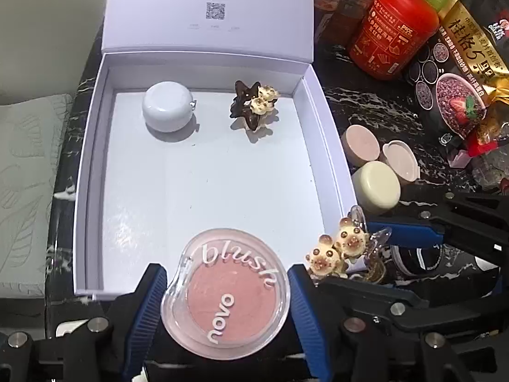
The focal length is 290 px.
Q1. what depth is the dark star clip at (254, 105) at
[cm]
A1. 26.6cm

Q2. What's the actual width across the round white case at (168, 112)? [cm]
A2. 5.0cm

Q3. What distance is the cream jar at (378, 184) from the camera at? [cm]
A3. 25.3cm

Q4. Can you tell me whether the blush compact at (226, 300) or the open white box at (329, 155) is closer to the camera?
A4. The blush compact

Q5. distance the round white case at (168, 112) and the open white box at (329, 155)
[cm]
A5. 15.9cm

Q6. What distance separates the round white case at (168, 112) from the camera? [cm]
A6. 25.0cm

